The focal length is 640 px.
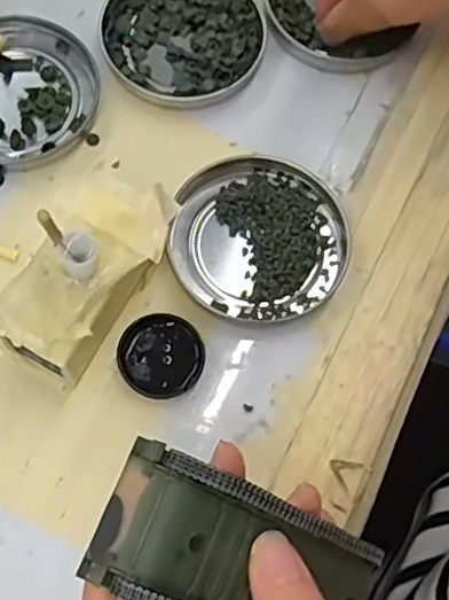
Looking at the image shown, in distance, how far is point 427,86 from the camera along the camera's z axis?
33.4cm

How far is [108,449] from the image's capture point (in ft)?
0.838

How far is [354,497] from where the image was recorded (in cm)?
25.8

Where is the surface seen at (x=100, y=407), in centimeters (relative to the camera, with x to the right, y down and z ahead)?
(-5.2, 4.5, 26.2)

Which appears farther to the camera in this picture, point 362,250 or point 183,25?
point 183,25

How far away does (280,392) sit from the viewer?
0.889ft

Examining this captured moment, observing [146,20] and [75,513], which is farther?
[146,20]

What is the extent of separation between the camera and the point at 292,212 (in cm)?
29.6

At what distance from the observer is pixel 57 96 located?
31.2 cm

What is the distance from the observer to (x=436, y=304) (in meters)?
0.294

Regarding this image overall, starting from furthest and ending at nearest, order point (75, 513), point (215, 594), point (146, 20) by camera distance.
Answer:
1. point (146, 20)
2. point (75, 513)
3. point (215, 594)

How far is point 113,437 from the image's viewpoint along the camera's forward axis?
0.258 meters

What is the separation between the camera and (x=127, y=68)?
32.1 centimetres

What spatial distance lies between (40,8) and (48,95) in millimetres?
56

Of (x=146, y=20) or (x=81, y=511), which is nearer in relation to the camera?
(x=81, y=511)

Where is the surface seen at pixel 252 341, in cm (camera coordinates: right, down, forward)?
(1.2, 1.8, 27.8)

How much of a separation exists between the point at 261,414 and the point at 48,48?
206mm

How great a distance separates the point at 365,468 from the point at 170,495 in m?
0.113

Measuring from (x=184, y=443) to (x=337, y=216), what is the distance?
0.123m

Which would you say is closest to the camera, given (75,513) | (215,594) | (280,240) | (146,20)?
(215,594)

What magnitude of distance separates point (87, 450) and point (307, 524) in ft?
0.334

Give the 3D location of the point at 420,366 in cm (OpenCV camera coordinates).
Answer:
(8.5, 2.9, 28.4)

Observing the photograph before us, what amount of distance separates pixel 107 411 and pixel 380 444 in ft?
0.376
